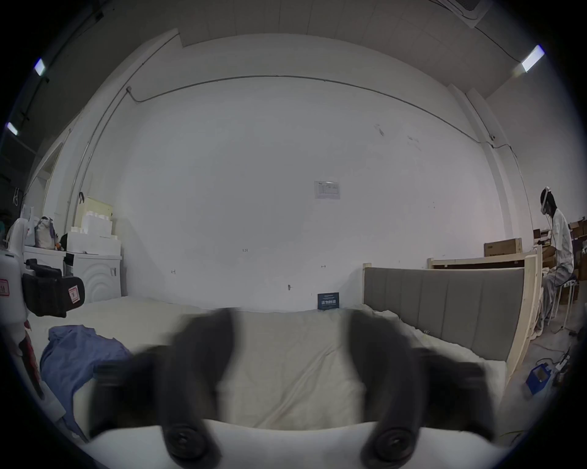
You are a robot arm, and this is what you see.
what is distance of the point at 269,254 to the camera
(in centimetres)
130.3 cm

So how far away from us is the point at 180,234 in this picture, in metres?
1.255 m

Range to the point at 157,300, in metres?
1.134 m

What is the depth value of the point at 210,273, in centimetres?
123.3 cm

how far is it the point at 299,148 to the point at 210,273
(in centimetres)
131.5 cm

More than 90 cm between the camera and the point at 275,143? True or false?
true

